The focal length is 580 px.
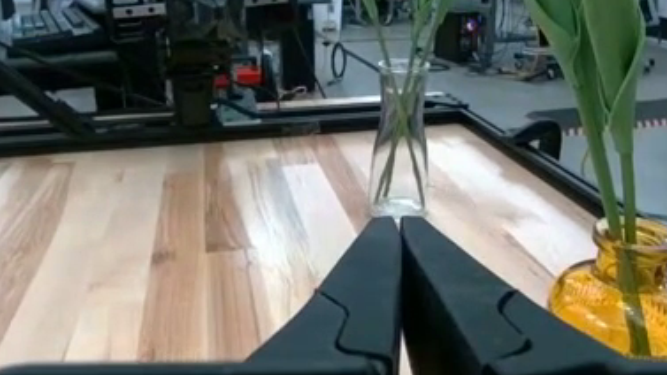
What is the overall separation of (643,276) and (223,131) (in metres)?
0.597

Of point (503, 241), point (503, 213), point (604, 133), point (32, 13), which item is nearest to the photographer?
point (604, 133)

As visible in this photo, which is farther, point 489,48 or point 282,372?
point 489,48

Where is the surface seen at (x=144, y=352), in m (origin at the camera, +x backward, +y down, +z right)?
(-0.375, 0.105, -0.121)

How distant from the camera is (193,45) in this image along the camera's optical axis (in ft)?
2.265

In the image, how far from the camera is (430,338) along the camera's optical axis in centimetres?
8.1

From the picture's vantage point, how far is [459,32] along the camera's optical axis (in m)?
5.331

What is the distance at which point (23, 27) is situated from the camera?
3.494ft

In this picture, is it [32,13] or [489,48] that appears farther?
[489,48]

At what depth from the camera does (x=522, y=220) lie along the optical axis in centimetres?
53.9

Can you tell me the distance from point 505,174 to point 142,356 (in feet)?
1.408

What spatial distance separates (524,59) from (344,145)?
16.040ft

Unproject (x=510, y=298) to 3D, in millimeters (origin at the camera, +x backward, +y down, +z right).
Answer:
(-73, 14, 22)

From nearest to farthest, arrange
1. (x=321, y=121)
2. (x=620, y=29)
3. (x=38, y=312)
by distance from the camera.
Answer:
(x=620, y=29), (x=38, y=312), (x=321, y=121)

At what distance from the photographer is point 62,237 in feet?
1.696

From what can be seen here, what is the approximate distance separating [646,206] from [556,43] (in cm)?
272.0

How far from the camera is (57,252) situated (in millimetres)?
494

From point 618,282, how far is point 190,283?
1.014ft

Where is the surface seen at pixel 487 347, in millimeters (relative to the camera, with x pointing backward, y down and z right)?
(-62, 17, 16)

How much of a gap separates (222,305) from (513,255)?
23.9cm

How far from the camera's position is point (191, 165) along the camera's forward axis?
2.225 ft

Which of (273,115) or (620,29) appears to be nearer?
(620,29)

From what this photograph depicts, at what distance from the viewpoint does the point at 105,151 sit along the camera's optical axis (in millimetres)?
727
